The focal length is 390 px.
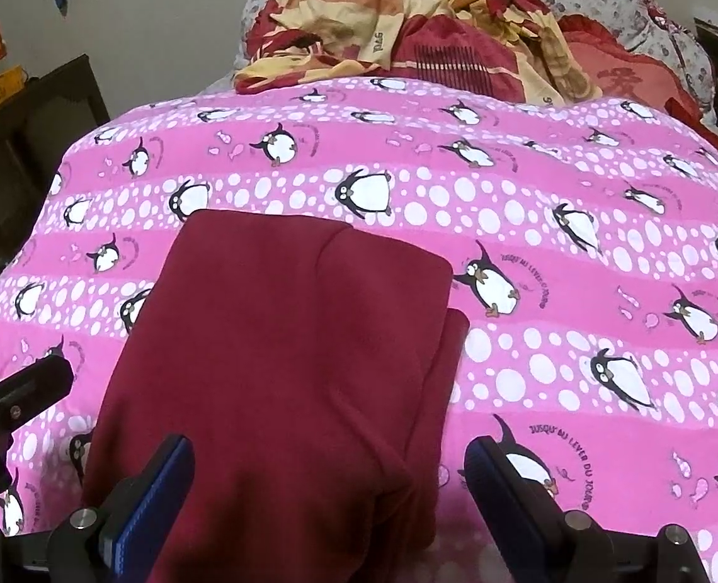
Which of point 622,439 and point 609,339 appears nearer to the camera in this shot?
point 622,439

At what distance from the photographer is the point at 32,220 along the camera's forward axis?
174.5 centimetres

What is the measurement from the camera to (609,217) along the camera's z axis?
29.9 cm

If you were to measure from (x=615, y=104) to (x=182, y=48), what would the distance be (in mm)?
1513

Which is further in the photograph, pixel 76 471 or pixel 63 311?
pixel 63 311

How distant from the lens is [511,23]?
2.086 feet

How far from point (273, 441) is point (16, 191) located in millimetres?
2638

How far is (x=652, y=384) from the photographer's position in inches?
8.31

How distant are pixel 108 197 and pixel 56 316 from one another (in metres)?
0.18

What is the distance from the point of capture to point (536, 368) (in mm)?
222

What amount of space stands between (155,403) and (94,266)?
279mm

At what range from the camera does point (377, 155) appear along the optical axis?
0.34 meters

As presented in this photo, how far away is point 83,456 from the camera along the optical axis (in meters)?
0.21

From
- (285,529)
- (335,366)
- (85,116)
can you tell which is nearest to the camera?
(285,529)

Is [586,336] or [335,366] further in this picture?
[586,336]

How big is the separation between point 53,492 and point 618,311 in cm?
45.3

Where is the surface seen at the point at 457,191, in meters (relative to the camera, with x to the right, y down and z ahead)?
(0.085, -0.086, 0.317)

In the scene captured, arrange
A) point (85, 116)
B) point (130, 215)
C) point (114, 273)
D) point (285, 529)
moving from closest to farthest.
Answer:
point (285, 529) < point (114, 273) < point (130, 215) < point (85, 116)

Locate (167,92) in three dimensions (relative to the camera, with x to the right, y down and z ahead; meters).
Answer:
(-0.808, -0.902, 1.386)

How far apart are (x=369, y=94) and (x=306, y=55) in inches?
9.08

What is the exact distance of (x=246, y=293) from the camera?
0.21 meters

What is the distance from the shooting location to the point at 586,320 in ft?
0.81

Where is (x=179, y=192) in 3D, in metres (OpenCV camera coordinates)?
(-0.196, -0.115, 0.388)
